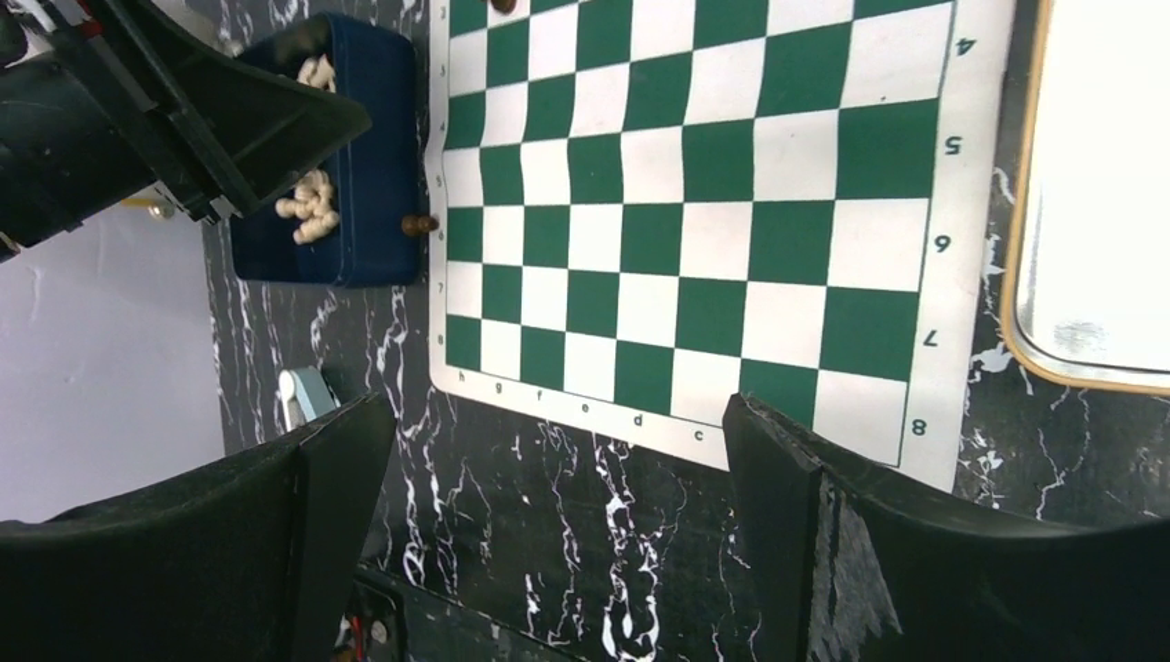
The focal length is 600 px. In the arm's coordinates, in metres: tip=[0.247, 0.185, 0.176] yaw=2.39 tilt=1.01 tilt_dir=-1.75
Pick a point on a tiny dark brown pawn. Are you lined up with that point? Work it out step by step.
Tiny dark brown pawn: pixel (415, 224)
Where the gripper would land, going straight down: (795, 351)
Offset right in the picture: about -0.265 m
Offset up in the picture: about 0.074 m
Picture right, in the arm's axes = (cos(yaw), sin(yaw)) = (cos(2.39), sin(2.39)) = (-0.731, 0.683)
Picture up, in the arm's axes = (-sin(yaw), cos(yaw)) = (-0.683, -0.731)
Move = offset right * picture right + offset up * picture up = -0.265 * (-0.731, 0.683) + 0.074 * (-0.683, -0.731) = (0.143, -0.235) m
Target = tip + move = (0.247, 0.185) + (0.143, -0.235) = (0.390, -0.050) m
Length of the move = sqrt(0.143^2 + (-0.235)^2) = 0.275 m
Lined up (within 0.02 m)? 0.275 >= 0.02, so no
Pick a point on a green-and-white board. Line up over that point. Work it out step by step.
Green-and-white board: pixel (708, 159)
Where the gripper would land, going straight down: (795, 351)
Offset right in the picture: about -0.043 m
Offset up in the picture: about 0.091 m
Picture right, in the arm's axes = (cos(yaw), sin(yaw)) = (cos(2.39), sin(2.39)) = (-0.731, 0.683)
Picture up, in the arm's axes = (-sin(yaw), cos(yaw)) = (-0.683, -0.731)
Move = offset right * picture right + offset up * picture up = -0.043 * (-0.731, 0.683) + 0.091 * (-0.683, -0.731) = (-0.031, -0.096) m
Target = tip + move = (0.247, 0.185) + (-0.031, -0.096) = (0.216, 0.089) m
Length of the move = sqrt((-0.031)^2 + (-0.096)^2) = 0.101 m
Lined up already (within 0.02 m)? 0.101 >= 0.02, so no
